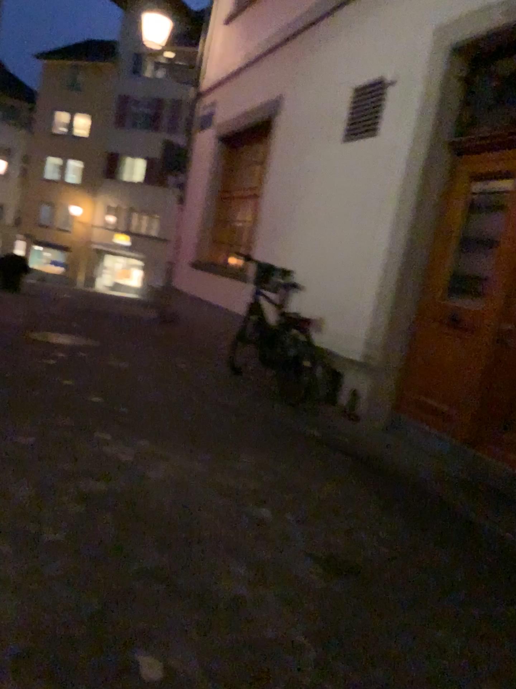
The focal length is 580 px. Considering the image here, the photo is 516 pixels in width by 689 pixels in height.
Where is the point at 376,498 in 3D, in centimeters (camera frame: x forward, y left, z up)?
(319, -66, -89)

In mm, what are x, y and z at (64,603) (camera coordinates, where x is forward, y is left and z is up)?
(1868, 625, -862)

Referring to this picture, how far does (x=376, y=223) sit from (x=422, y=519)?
2.26m

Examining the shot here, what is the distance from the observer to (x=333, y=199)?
495cm

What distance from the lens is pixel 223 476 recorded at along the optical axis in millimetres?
3129

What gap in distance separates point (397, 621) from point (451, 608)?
29 cm

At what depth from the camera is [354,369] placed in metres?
4.47

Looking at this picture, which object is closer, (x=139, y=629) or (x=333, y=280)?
(x=139, y=629)

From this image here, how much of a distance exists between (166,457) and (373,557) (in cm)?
130

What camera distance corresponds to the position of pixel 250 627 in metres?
1.89

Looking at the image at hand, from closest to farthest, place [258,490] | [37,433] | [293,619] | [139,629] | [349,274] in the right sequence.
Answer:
[139,629] → [293,619] → [258,490] → [37,433] → [349,274]

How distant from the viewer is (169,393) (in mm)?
4582

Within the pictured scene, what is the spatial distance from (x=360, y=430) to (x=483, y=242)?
5.27ft

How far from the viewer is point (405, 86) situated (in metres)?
4.27

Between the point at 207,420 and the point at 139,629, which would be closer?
the point at 139,629

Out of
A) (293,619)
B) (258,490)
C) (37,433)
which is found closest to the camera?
(293,619)

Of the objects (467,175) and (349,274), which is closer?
(467,175)

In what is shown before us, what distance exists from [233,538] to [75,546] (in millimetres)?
658

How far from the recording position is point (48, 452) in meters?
3.00

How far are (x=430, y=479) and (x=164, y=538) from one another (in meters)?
1.88

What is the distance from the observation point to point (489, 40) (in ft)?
12.7

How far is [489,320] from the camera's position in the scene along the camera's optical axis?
149 inches

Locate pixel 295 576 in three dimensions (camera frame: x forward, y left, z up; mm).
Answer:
(2250, -151, -933)
